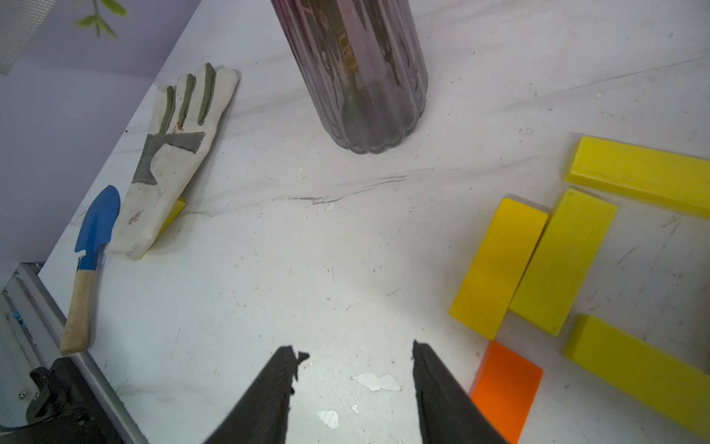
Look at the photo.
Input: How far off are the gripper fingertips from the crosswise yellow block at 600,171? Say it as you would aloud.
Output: Twenty centimetres.
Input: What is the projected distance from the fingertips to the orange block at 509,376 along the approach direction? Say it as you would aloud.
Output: Four centimetres.
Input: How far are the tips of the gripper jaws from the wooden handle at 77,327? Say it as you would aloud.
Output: Thirty-nine centimetres.
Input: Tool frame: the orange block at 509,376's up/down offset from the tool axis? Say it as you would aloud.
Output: Down: seven centimetres.
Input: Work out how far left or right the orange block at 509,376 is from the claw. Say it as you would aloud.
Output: Right: ten centimetres.
